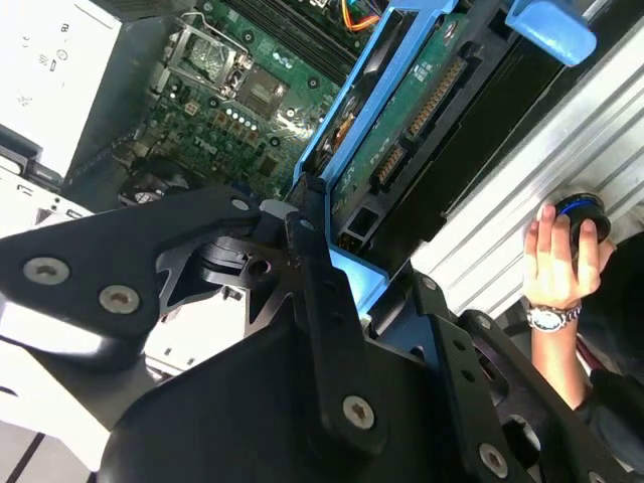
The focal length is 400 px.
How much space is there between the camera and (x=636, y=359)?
74.3cm

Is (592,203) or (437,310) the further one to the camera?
(592,203)

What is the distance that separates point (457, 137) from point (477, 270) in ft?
1.566

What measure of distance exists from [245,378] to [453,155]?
0.084 meters

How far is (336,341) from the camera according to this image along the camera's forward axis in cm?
7.5

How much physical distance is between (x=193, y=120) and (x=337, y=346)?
1.314 feet

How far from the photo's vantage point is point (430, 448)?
0.072 m

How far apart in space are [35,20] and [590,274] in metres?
0.552

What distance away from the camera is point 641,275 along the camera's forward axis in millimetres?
721

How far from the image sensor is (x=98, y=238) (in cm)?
7.6

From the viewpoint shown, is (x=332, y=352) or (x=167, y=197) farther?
(x=167, y=197)

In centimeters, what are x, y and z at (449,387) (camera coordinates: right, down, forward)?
(2.6, 3.0, 8.0)

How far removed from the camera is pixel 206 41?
14.74 inches

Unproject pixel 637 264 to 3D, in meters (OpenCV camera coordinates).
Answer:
(0.585, 0.045, 0.728)

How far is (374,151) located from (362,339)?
0.070 meters

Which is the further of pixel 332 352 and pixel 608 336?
pixel 608 336

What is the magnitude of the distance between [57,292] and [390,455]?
0.197ft

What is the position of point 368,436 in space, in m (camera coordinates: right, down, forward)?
(0.007, 0.030, 0.061)

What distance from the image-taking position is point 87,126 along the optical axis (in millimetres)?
290

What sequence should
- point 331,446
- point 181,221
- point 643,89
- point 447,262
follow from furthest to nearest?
point 447,262 > point 643,89 > point 181,221 > point 331,446

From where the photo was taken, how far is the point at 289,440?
0.062 m

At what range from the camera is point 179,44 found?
1.184 feet

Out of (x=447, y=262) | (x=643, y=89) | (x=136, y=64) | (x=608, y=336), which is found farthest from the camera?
(x=608, y=336)
